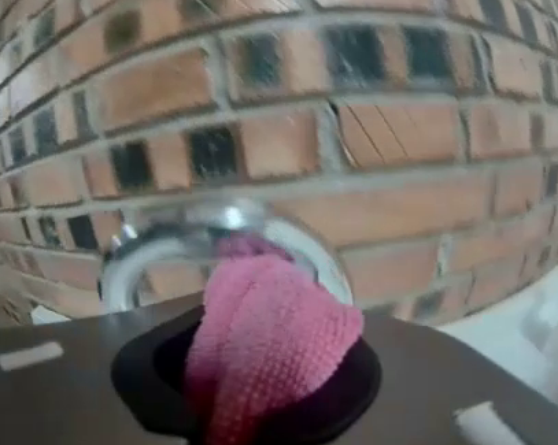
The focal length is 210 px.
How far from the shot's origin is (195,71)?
0.118 meters

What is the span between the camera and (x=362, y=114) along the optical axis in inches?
5.35

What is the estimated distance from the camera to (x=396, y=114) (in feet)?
0.445

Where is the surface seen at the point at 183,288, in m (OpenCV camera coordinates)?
(-0.098, 0.072, 0.202)

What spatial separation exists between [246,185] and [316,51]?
0.113 metres

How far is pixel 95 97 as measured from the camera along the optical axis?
0.117m

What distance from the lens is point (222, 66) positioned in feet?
0.386

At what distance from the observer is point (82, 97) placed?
0.115 metres

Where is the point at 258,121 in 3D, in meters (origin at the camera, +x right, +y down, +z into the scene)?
(-0.014, -0.073, 0.136)

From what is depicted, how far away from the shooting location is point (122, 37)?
3.84 inches

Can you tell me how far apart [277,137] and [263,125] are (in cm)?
1.4

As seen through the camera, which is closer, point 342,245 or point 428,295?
point 342,245

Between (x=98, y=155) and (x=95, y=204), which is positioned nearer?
(x=98, y=155)

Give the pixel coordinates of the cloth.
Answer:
(266, 349)

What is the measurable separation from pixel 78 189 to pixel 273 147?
0.203m

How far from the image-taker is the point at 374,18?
0.104 m

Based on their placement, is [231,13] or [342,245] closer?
[231,13]

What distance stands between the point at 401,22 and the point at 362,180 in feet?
0.428
